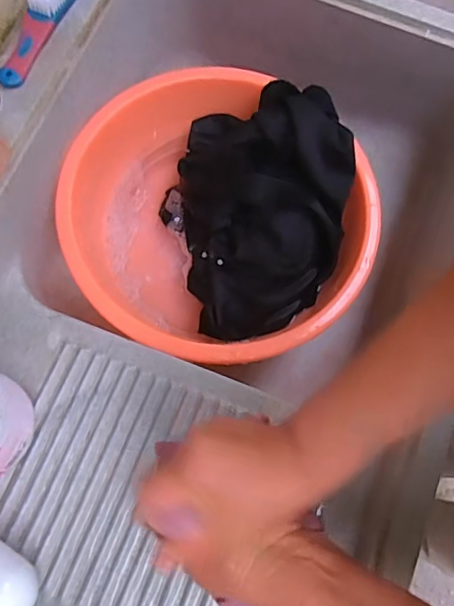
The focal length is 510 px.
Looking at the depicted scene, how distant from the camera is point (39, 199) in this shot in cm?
61.6

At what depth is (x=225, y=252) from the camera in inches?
23.53

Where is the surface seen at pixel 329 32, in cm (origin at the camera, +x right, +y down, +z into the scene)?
(13.0, -34.1, 64.8)

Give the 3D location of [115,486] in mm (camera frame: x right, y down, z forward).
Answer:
(-109, 180, 493)

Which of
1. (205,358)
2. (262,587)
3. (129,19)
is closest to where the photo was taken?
(262,587)

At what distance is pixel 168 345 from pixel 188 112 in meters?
0.323

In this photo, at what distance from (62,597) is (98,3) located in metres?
0.615

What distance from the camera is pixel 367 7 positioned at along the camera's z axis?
0.585 m

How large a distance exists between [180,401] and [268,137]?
305 mm

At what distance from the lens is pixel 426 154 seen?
0.703 meters

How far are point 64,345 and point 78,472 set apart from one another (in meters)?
0.134

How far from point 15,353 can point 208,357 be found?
208 mm

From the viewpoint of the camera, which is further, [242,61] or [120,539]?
[242,61]

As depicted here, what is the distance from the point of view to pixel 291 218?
60.6 centimetres

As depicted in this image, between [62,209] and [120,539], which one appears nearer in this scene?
[120,539]

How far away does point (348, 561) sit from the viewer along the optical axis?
333mm

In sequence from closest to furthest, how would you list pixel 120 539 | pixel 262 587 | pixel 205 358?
pixel 262 587 < pixel 120 539 < pixel 205 358

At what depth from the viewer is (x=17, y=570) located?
44.3 cm

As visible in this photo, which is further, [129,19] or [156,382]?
[129,19]

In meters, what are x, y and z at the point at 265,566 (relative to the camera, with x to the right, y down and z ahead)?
(0.025, 0.173, 0.326)

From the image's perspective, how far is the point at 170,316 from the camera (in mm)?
670

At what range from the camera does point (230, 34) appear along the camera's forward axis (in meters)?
0.723

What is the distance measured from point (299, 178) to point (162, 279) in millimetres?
222
